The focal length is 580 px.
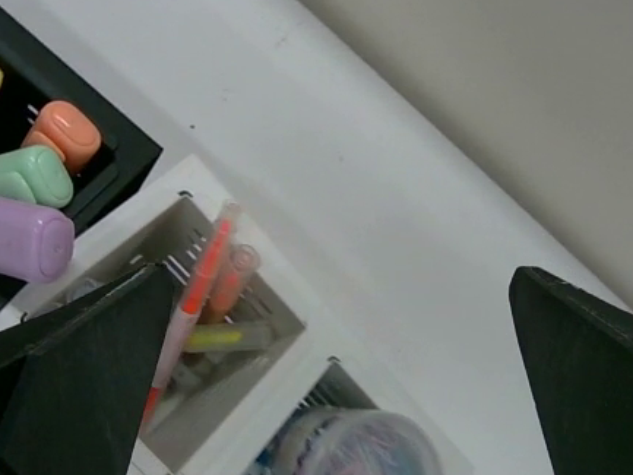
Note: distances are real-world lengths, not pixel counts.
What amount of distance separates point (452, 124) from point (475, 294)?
14.4 cm

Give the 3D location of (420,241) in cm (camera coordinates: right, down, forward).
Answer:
(8.0, 0.3, 44.4)

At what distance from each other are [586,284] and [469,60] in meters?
0.240

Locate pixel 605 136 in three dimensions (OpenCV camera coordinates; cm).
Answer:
(21.5, -7.5, 41.5)

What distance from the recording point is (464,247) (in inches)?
18.23

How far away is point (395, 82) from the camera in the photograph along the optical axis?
47.6 centimetres

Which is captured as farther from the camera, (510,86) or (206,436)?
(510,86)

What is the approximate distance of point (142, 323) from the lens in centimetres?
13.5

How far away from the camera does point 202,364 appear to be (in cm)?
29.2

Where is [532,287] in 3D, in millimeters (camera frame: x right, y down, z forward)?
(50, 11, 132)

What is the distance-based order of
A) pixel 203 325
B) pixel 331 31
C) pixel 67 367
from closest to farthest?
pixel 67 367 < pixel 203 325 < pixel 331 31

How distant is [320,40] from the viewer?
0.451 meters

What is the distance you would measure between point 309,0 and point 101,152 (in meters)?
0.292

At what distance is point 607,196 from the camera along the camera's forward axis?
458 millimetres

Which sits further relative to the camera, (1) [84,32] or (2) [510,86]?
(2) [510,86]

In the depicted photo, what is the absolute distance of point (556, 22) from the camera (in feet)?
1.201

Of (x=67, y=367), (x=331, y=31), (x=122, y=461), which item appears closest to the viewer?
(x=67, y=367)

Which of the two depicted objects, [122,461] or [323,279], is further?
[323,279]

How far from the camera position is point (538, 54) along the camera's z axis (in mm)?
391

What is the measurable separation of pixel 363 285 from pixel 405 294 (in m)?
0.036

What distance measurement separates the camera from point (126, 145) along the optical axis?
22.5 centimetres

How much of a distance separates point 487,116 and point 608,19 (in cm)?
12.5

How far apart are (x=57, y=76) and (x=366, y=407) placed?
18.2 centimetres
